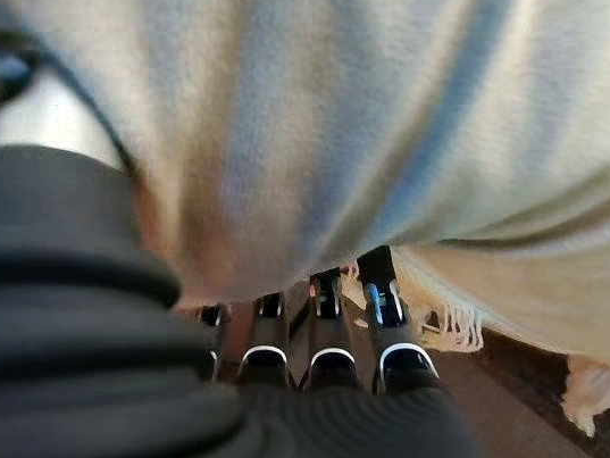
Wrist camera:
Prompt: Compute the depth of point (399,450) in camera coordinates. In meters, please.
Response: ~0.069 m

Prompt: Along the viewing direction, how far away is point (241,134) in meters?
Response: ~0.072 m

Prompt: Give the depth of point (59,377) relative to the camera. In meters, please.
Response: ~0.045 m

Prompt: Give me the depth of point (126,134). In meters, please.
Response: ~0.065 m

